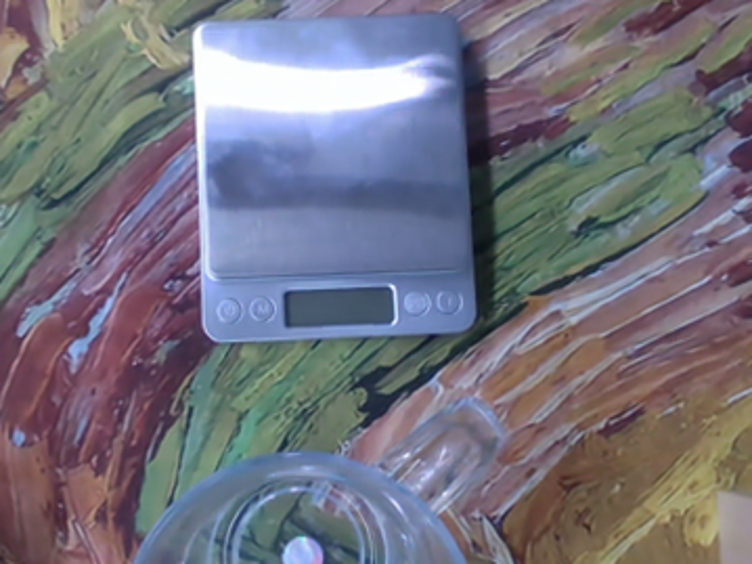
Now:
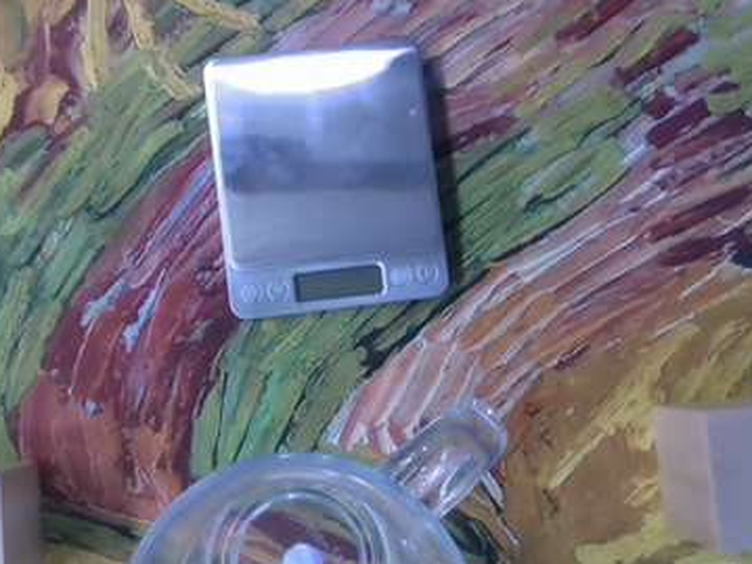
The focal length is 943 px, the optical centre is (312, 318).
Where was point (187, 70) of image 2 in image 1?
[174, 33]
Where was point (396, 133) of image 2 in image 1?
[424, 128]
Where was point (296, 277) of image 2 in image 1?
[287, 296]
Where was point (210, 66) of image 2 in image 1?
[201, 30]
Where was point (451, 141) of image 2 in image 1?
[490, 144]
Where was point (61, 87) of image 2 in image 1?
[19, 43]
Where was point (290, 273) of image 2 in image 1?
[279, 290]
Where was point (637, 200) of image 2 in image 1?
[715, 232]
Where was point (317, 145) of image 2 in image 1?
[324, 137]
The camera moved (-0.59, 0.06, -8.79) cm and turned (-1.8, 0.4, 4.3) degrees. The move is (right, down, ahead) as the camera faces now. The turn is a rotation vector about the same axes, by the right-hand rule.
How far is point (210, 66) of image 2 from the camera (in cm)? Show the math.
Match in image 1: (201, 30)
Lens distortion: small
Without the rotation = (201, 30) rotated by (1.8, -0.4, -4.3) degrees = (171, 7)
Shift in y = 7 - 66 = -59 px
Pixels from centre = 7 - 318 = -311 px
Depth = (focal length · move down - pixels from centre · move ahead) / shift = (943 · 0.06 - (-311) · (-8.79)) / (-59) = (56.58 - 2733.69) / (-59) = -2677.11 / (-59) = 45.4 cm
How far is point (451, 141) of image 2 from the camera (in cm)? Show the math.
Match in image 1: (490, 144)
Lens distortion: small
Without the rotation = (490, 144) rotated by (1.8, -0.4, -4.3) degrees = (470, 101)
Shift in y = 101 - 141 = -40 px
Pixels from centre = 101 - 318 = -217 px
Depth = (focal length · move down - pixels from centre · move ahead) / shift = (943 · 0.06 - (-217) · (-8.79)) / (-40) = (56.58 - 1907.43) / (-40) = -1850.85 / (-40) = 46.3 cm
